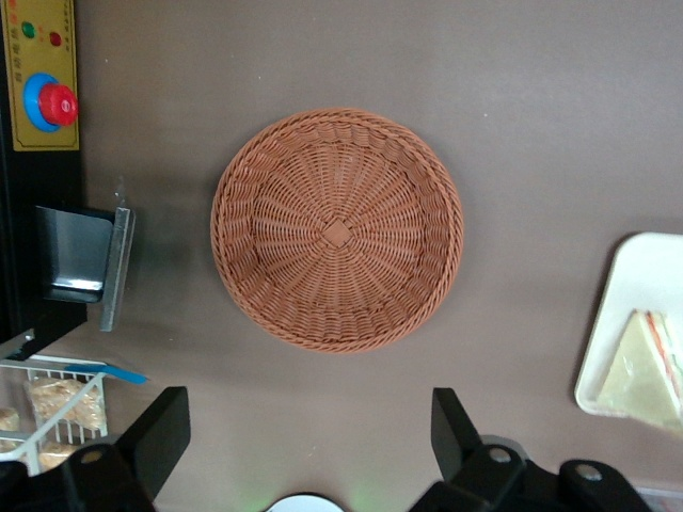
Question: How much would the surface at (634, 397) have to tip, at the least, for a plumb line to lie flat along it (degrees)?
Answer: 5

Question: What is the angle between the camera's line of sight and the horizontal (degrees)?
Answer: 72

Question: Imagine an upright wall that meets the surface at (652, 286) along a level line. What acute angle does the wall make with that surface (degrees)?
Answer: 89

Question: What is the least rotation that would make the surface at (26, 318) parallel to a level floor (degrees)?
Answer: 87

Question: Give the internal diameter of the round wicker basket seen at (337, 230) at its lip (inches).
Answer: 11

